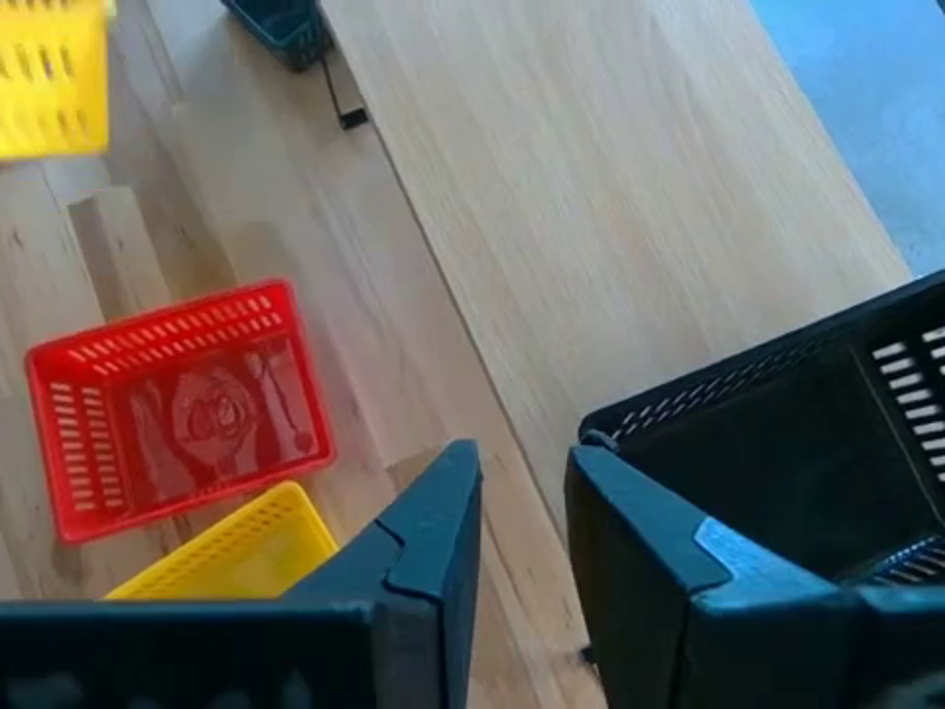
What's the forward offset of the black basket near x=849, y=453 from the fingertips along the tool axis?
14.3 centimeters
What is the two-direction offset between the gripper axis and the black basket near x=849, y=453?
right 15.4 centimeters and down 7.9 centimeters
